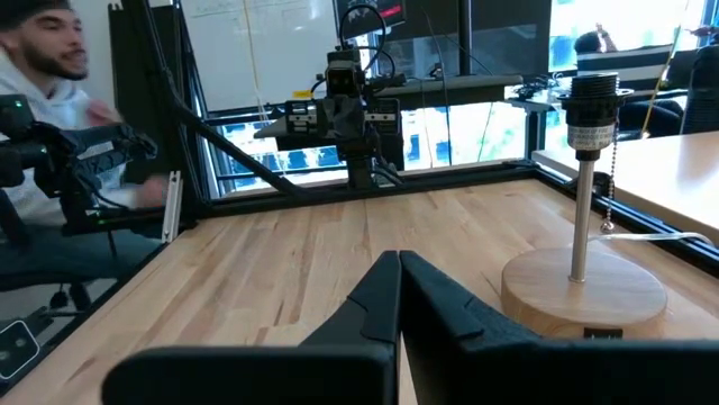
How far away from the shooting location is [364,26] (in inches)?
48.64

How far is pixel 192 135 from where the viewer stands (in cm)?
73.9

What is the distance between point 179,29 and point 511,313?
119.46 inches

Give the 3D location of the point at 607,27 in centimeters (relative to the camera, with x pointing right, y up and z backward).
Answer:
(198.8, 144.7, -296.8)

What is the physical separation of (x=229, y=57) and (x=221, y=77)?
15.8 centimetres

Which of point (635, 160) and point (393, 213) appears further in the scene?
point (635, 160)

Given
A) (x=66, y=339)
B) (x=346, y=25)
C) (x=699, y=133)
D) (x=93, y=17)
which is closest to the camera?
(x=66, y=339)

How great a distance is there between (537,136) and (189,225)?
2.400 metres

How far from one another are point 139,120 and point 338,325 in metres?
3.089

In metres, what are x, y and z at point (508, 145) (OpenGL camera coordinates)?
(1.122, 0.455, -2.858)

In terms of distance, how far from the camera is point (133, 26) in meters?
0.642

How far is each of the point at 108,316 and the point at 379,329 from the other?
0.521m

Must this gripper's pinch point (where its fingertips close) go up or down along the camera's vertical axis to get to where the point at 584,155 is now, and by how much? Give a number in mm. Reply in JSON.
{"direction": "up", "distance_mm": 60}

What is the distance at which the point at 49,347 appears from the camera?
0.397 metres

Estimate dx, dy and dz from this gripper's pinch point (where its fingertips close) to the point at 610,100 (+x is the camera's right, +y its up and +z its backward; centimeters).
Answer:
(18.5, 10.1, -18.0)

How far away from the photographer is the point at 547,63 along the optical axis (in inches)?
119.20

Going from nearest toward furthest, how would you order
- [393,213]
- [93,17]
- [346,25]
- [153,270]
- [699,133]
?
[153,270] → [393,213] → [699,133] → [346,25] → [93,17]

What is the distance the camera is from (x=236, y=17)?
8.608 feet

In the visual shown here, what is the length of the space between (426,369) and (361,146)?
2.165 ft

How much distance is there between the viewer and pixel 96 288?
0.525 meters

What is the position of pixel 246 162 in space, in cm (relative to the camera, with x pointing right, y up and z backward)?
(-24.2, 8.4, -74.1)

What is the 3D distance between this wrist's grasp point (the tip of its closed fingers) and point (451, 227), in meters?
0.494

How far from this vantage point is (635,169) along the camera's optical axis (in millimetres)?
794

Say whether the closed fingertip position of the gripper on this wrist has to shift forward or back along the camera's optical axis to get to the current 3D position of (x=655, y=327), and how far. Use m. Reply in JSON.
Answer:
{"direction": "forward", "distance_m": 0.196}

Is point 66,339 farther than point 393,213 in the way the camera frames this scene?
No

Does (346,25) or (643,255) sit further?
(346,25)

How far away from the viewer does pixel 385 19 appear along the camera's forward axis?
1.112 m
